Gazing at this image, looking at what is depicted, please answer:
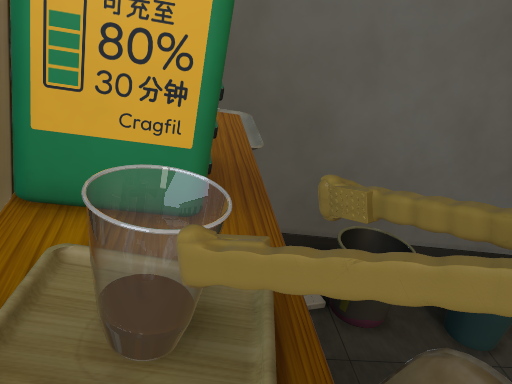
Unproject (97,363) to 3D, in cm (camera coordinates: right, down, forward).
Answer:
(-10.6, 11.5, 33.0)

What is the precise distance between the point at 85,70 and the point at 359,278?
38.0cm

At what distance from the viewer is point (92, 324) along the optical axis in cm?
36.2

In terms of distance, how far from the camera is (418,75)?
205.7 centimetres

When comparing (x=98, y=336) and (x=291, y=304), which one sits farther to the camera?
(x=291, y=304)

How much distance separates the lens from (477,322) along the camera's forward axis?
184.2 centimetres

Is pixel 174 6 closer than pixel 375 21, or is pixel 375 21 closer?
pixel 174 6

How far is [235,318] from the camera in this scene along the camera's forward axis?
398mm

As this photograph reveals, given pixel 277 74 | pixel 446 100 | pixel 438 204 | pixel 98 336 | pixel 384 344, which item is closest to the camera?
pixel 438 204

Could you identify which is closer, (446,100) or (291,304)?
(291,304)

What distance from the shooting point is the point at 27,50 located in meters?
0.449

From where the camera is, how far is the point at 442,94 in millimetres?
2108

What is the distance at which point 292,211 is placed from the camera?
2260 mm

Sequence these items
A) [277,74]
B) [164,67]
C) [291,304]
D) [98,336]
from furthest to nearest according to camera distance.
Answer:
[277,74], [164,67], [291,304], [98,336]

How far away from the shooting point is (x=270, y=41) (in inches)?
75.44

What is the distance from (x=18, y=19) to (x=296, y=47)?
63.03 inches

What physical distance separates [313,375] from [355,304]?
154.4 centimetres

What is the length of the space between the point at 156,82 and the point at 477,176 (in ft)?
7.088

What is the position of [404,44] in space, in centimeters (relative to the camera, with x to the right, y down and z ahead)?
(60.2, -59.8, 199.2)

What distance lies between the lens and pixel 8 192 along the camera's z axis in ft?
1.870

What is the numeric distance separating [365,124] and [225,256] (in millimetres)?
2015

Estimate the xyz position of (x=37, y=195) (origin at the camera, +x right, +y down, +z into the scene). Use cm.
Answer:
(-22.7, 0.4, 51.0)

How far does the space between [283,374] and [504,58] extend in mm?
2117
